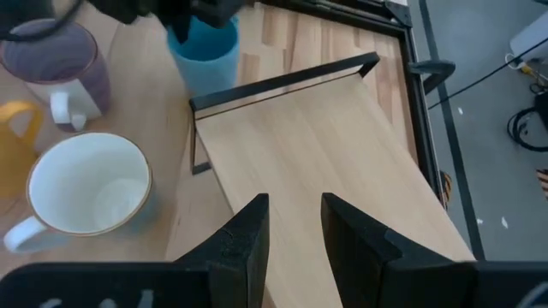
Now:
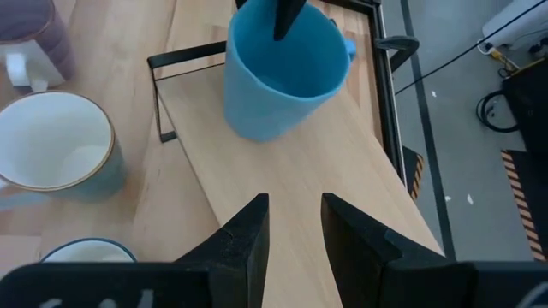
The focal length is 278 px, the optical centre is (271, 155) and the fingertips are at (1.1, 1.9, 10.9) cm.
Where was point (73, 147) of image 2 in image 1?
[109, 181]
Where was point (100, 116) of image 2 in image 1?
[138, 156]
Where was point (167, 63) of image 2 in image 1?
[210, 105]
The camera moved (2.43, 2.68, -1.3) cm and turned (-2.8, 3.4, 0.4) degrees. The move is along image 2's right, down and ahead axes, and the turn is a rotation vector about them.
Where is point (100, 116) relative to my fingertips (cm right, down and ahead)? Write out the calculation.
In image 1: (138, 156)
Lens distortion: small
Without the rotation = (138, 156) rotated by (2.8, -3.4, -0.4) degrees = (117, 143)
Parallax in y = 143 - 116 = 27 px
Pixels from centre = 143 - 155 = -12 px
Depth = (focal length · move down - pixels from centre · move ahead) / parallax = (278 · 2.68 - (-12) · (-1.3)) / 27 = (745.04 - 15.6) / 27 = 729.44 / 27 = 27.0 cm
Right of the camera ≈ -16.8 cm
Down from the camera ≈ -3.9 cm
From the fingertips = (right, down, depth) - fingertips = (-16.8, -3.9, 27.0) - (1.1, 1.9, 10.9) = (-17.9, -5.8, 16.1) cm
Between the fingers? no
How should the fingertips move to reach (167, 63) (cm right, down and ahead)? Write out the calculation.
In image 1: (210, 105)
Lens distortion: small
Without the rotation = (210, 105) rotated by (2.8, -3.4, -0.4) degrees = (191, 90)
Parallax in y = 90 - 63 = 27 px
Pixels from centre = 90 - 155 = -65 px
Depth = (focal length · move down - pixels from centre · move ahead) / parallax = (278 · 2.68 - (-65) · (-1.3)) / 27 = (745.04 - 84.5) / 27 = 660.54 / 27 = 24.5 cm
Right of the camera ≈ -9.3 cm
Down from the camera ≈ -8.2 cm
From the fingertips = (right, down, depth) - fingertips = (-9.3, -8.2, 24.5) - (1.1, 1.9, 10.9) = (-10.4, -10.1, 13.6) cm
Between the fingers? no
